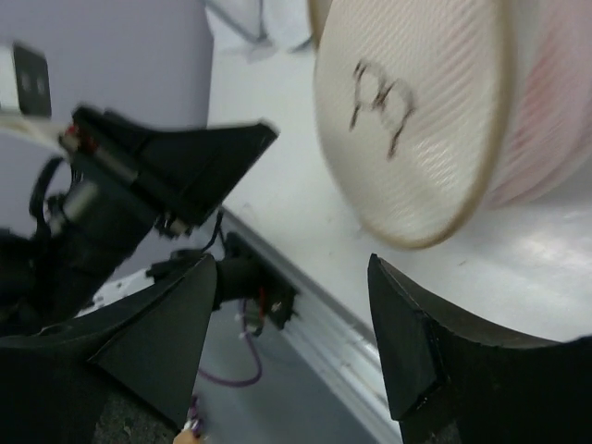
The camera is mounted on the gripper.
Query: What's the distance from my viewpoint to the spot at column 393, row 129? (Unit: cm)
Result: 19.8
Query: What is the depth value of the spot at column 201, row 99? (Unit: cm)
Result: 70.5
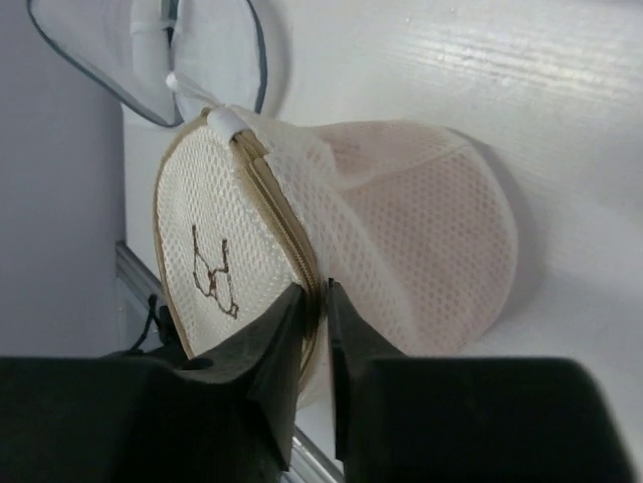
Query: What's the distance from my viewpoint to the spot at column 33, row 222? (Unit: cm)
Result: 62.0
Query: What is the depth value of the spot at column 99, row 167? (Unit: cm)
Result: 65.5
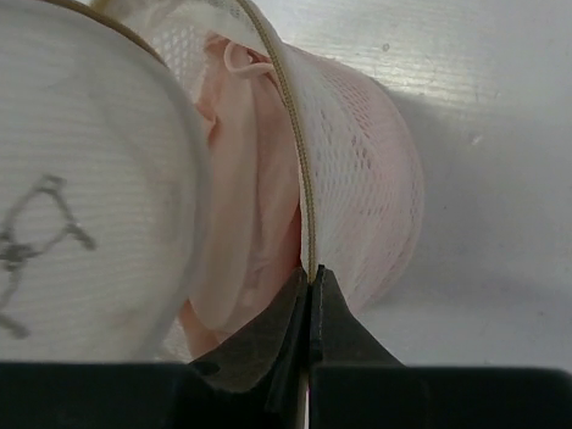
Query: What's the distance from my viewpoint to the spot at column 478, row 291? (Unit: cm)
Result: 25.7
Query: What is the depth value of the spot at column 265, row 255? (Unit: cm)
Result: 19.5
